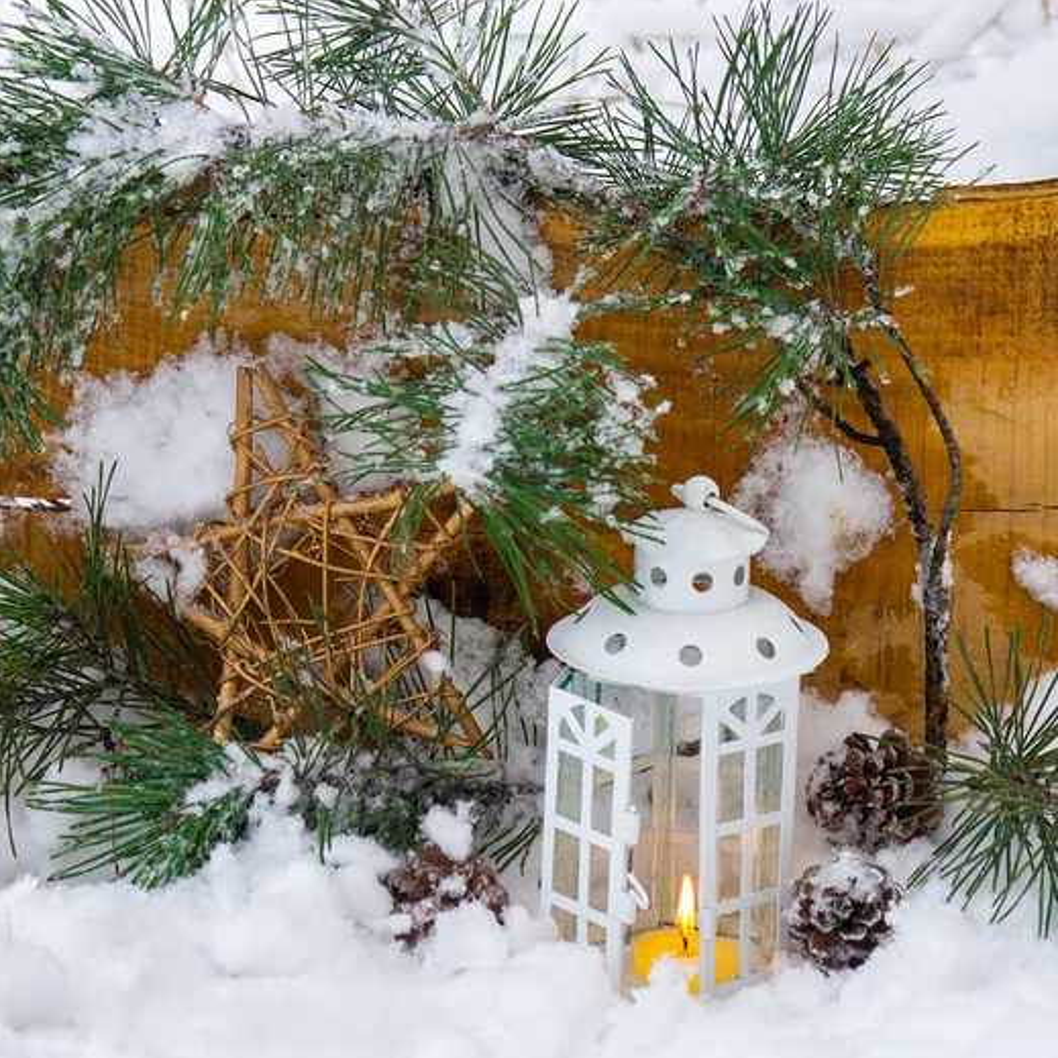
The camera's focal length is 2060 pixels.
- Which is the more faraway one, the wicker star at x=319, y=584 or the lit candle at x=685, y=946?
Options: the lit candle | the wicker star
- the wicker star
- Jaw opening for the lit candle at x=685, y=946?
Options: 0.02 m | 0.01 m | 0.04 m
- 0.04 m
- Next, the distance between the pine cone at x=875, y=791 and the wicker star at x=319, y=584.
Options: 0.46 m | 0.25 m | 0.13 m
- 0.25 m
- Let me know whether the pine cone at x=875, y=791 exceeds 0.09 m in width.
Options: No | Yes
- No
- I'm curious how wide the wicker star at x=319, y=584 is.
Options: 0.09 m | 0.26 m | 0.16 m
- 0.16 m
